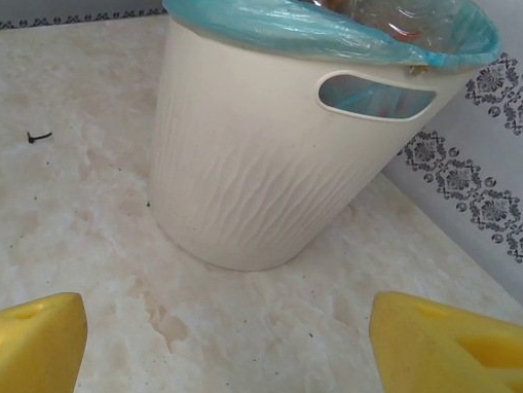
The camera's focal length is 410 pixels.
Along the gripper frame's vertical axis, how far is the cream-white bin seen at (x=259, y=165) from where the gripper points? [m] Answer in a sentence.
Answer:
The up/down offset of the cream-white bin seen at (x=259, y=165) from the tool axis, in gripper coordinates, is 0.066m down.
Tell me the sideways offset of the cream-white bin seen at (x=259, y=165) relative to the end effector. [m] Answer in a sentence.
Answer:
In the left-right direction, the cream-white bin seen at (x=259, y=165) is displaced from the claw by 0.026m to the right.
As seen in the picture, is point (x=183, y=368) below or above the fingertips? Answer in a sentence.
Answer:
Point (x=183, y=368) appears below the fingertips in the picture.
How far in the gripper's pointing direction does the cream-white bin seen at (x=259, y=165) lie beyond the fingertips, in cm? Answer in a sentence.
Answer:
The forward offset of the cream-white bin seen at (x=259, y=165) from the gripper's fingertips along the gripper's pointing direction is 20.8cm.
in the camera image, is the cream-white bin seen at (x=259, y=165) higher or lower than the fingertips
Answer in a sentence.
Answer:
The cream-white bin seen at (x=259, y=165) is higher in the camera image.
